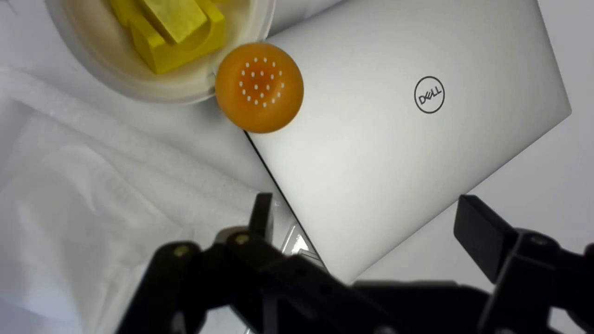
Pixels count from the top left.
Tell me if the point at [440, 173] is beyond 20 cm from the camera.
a: Yes
b: No
a
Tell me the distance from the viewpoint to the point at [106, 172].
a: 26.5 cm
b: 114.3 cm
c: 55.0 cm
d: 237.5 cm
a
Find the depth of the point at [256, 207].
a: 25.7 cm
b: 14.0 cm
b
Distance between the point at [261, 178] and the point at [106, 172] please
a: 18.3 cm
b: 12.3 cm
c: 8.3 cm
d: 5.6 cm
b
How long would a straight line from the point at [465, 273] to the point at [418, 149] be?
a: 24.9 cm
b: 16.5 cm
c: 37.4 cm
d: 56.2 cm
b
